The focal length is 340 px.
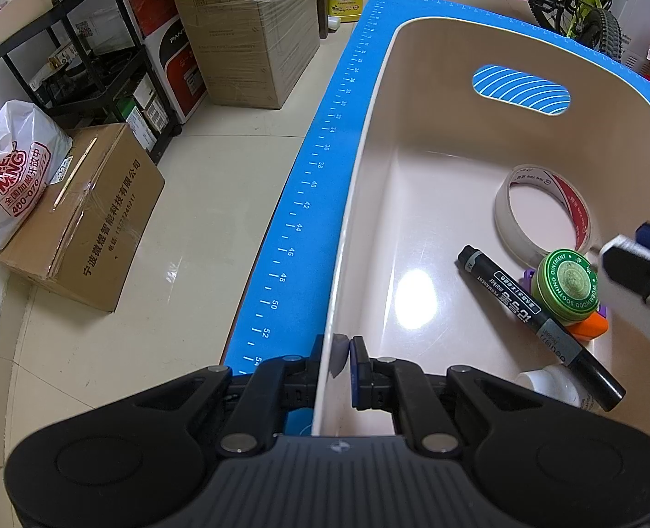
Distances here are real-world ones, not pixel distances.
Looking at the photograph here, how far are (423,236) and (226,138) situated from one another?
836 mm

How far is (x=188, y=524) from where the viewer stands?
1.49 inches

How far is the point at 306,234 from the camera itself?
0.232 metres

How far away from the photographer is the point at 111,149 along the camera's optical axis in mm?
625

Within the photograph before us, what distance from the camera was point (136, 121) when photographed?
746mm

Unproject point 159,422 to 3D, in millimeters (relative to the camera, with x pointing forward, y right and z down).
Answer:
(62, -36, 34)

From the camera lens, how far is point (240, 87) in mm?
887

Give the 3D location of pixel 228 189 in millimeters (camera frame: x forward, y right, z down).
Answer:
(837, -249, -188)

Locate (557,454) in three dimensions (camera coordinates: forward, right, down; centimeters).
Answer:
(4.7, 4.4, 3.7)

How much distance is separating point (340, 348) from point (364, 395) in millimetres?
20

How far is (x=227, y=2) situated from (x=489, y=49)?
73.4cm

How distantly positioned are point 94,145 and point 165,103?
0.945 ft

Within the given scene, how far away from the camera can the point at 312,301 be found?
21.2 cm

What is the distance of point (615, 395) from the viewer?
4.85 inches

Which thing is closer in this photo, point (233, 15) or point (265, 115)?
point (233, 15)

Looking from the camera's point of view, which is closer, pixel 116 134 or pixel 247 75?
pixel 116 134

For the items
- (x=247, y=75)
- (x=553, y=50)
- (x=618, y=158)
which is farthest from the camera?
(x=247, y=75)

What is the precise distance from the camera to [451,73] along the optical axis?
20.5 cm

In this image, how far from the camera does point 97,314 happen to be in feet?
2.349

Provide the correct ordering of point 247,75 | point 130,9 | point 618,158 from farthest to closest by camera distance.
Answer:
point 247,75
point 130,9
point 618,158

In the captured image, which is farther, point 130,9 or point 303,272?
point 130,9

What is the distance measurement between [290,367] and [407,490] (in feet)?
0.191

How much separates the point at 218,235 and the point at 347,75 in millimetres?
559
